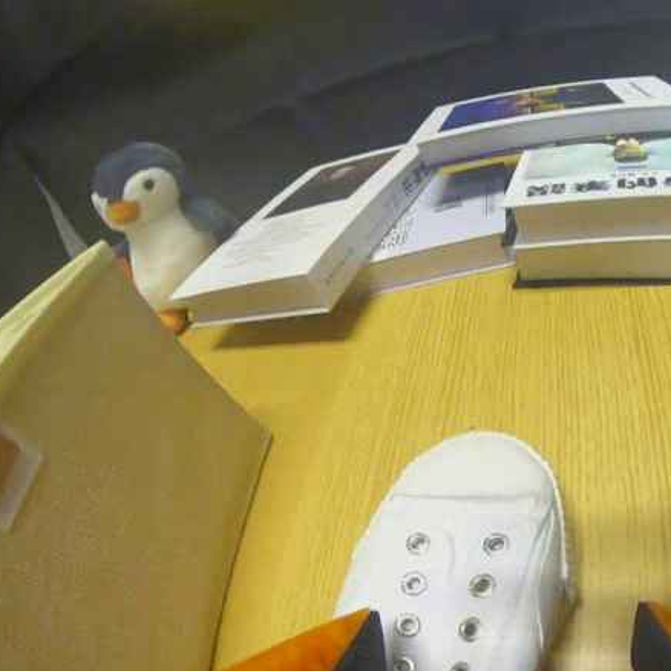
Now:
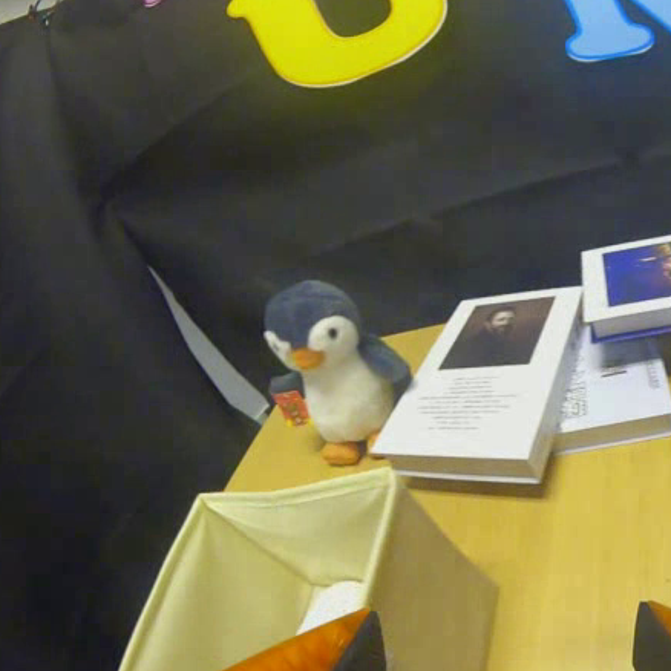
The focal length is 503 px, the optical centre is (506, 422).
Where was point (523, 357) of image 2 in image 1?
[345, 194]
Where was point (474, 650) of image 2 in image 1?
[217, 510]
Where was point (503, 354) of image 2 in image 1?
[328, 196]
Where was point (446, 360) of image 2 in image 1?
[272, 211]
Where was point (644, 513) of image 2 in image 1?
[456, 347]
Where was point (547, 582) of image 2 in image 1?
[327, 433]
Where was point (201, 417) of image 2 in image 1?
hidden
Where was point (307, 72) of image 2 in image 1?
out of view
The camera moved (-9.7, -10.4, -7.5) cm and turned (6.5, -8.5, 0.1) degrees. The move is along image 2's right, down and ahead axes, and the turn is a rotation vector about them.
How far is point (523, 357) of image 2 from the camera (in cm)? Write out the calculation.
Same point in image 1: (345, 194)
Lens distortion: too large to triangulate
Depth: about 49.4 cm
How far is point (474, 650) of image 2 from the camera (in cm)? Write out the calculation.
Same point in image 1: (217, 510)
Lens distortion: too large to triangulate
Depth: about 32.5 cm
